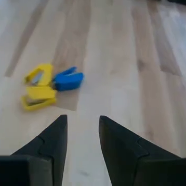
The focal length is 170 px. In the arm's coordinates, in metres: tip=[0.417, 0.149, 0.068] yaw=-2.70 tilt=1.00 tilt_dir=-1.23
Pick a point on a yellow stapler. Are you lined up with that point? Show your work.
Yellow stapler: at (38, 89)
Going straight down, the gripper lands at: (64, 157)
Offset right in the image ≈ -0.035 m
Offset up in the image ≈ 0.069 m
Image right, in the arm's axes = (cos(yaw), sin(yaw)) = (cos(-2.70), sin(-2.70)) = (-0.904, -0.427)
Image up, in the arm's axes = (-sin(yaw), cos(yaw)) = (0.427, -0.904)
Move = offset right × image right + offset up × image up = -0.035 × (-0.904, -0.427) + 0.069 × (0.427, -0.904) = (0.061, -0.047) m
New position = tip + move = (0.417, 0.149) + (0.061, -0.047) = (0.478, 0.102) m
Distance to move = √(0.061² + (-0.047)²) = 0.077 m
Lined up (within 0.02 m)? 0.077 ≥ 0.02, so no
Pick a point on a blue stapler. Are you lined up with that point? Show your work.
Blue stapler: at (68, 80)
Going straight down, the gripper lands at: (64, 157)
Offset right in the image ≈ 0.000 m
Offset up in the image ≈ 0.087 m
Image right, in the arm's axes = (cos(yaw), sin(yaw)) = (cos(-2.70), sin(-2.70)) = (-0.904, -0.427)
Image up, in the arm's axes = (-sin(yaw), cos(yaw)) = (0.427, -0.904)
Move = offset right × image right + offset up × image up = 0.000 × (-0.904, -0.427) + 0.087 × (0.427, -0.904) = (0.037, -0.079) m
New position = tip + move = (0.417, 0.149) + (0.037, -0.079) = (0.454, 0.070) m
Distance to move = √(0.037² + (-0.079)²) = 0.087 m
Lined up (within 0.02 m)? 0.087 ≥ 0.02, so no
